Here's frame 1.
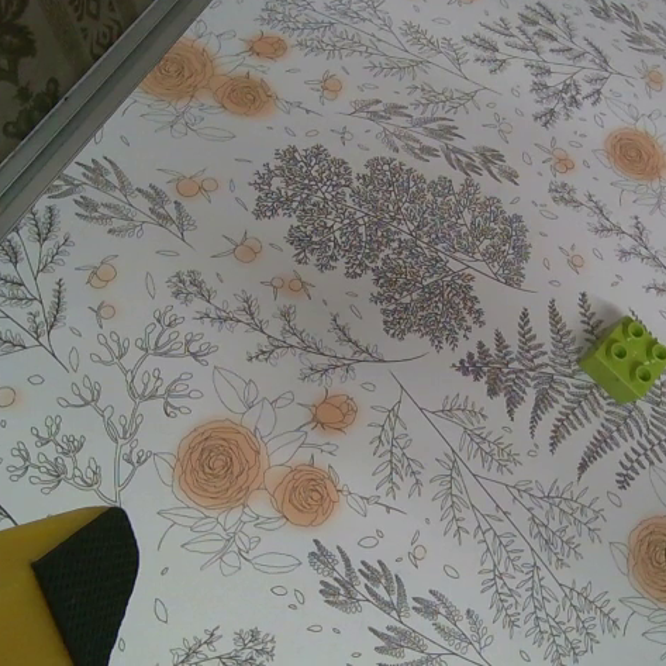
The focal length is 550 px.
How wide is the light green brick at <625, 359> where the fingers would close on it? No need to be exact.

4 cm

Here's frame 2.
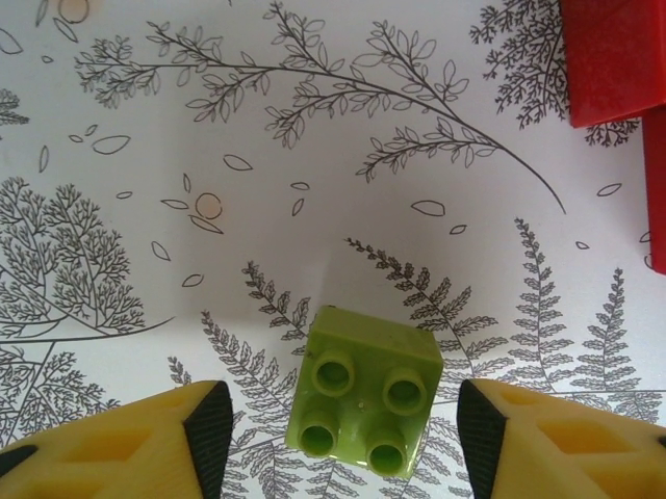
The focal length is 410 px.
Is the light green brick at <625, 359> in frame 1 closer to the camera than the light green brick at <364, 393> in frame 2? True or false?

false

